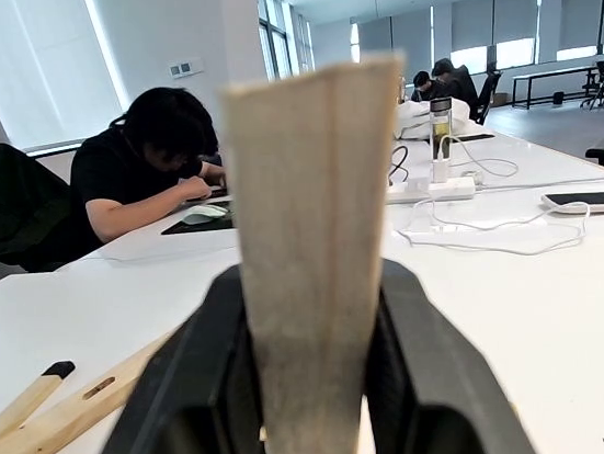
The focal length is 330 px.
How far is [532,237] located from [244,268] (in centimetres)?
49.4

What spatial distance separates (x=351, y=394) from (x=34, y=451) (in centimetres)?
30.2

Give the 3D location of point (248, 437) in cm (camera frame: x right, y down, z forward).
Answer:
(-1.0, 4.0, 6.1)

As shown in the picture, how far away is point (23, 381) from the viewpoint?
34.2 centimetres

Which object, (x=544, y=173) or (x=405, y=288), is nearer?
(x=405, y=288)

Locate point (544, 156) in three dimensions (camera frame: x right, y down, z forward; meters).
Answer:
(0.564, -0.163, 0.793)

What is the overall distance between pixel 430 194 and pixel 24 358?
692mm

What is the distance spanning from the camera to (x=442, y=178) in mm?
709

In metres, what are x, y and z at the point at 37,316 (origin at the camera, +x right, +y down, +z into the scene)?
(-0.387, 0.131, 0.479)

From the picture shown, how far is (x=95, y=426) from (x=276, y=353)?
0.941 ft

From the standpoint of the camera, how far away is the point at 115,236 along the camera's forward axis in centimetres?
88.8

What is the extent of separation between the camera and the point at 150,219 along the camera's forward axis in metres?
0.907

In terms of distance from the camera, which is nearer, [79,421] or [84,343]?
[79,421]

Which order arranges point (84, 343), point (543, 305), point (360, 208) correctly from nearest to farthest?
point (360, 208) < point (543, 305) < point (84, 343)

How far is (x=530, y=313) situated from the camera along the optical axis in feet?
1.003

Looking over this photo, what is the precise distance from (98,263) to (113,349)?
341 mm

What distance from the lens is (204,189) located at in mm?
1018

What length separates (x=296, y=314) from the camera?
61 millimetres

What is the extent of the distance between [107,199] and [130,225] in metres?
0.137

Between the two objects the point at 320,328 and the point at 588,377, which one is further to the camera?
the point at 588,377

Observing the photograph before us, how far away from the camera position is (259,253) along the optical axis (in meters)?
0.059

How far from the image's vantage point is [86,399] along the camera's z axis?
27.9 cm

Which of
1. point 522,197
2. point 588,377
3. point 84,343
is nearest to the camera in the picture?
point 588,377
